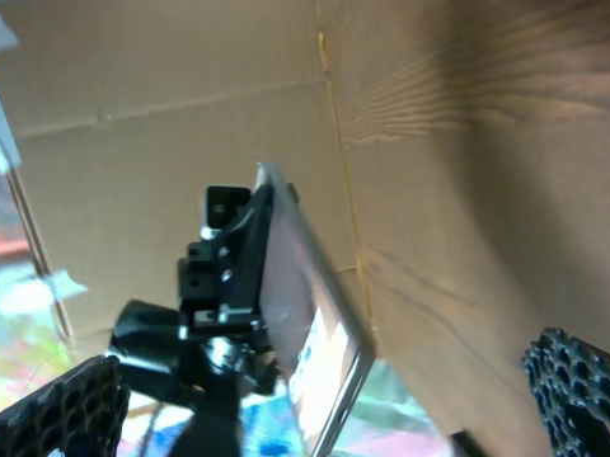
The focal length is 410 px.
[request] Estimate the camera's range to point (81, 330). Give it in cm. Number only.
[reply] 78.4
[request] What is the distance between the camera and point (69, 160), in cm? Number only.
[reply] 72.1
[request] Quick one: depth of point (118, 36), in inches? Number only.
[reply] 27.6
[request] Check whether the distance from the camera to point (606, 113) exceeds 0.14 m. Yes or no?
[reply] Yes.
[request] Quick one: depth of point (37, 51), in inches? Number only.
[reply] 26.9
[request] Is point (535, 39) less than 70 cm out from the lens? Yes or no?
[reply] Yes.
